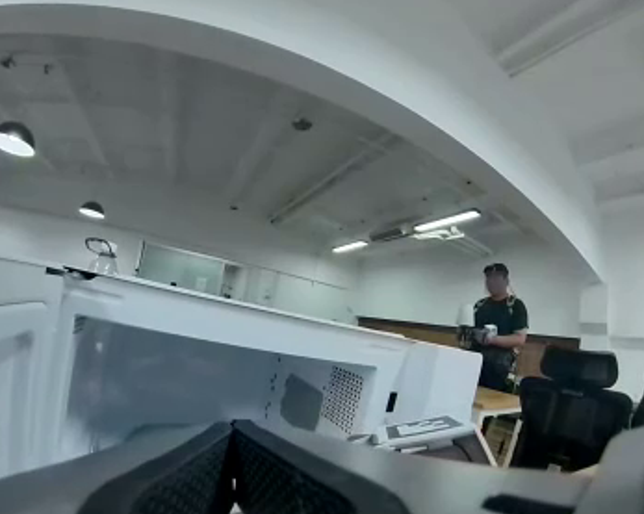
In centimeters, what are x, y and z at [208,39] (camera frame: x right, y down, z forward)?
(-42.4, -98.5, 101.8)

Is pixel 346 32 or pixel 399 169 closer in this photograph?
pixel 346 32

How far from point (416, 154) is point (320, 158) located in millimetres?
1245

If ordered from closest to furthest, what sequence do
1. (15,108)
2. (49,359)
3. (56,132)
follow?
(49,359) → (15,108) → (56,132)

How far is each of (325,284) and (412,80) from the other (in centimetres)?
492.5

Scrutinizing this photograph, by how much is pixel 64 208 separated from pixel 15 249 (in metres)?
1.397

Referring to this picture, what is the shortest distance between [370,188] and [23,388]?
4.575 m

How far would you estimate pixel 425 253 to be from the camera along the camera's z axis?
5.612m

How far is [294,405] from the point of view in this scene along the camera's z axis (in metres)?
0.374

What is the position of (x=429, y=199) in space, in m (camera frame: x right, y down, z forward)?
(1.677, -0.880, 4.483)

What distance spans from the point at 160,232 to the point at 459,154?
488.6 cm

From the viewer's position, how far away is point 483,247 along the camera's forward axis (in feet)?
15.092

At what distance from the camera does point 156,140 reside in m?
3.480

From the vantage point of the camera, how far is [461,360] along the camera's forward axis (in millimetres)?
294

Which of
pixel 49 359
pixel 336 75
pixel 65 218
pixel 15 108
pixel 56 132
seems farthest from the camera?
pixel 65 218

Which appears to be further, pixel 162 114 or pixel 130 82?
pixel 162 114

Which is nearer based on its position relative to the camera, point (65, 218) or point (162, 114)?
point (162, 114)

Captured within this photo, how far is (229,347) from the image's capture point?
0.432 meters

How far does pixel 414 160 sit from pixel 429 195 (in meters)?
0.928

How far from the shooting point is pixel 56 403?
0.401 ft

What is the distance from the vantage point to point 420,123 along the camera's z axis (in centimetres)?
151.0

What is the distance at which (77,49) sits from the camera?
5.716 feet

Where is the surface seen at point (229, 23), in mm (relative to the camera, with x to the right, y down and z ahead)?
(-323, -1041, 1005)
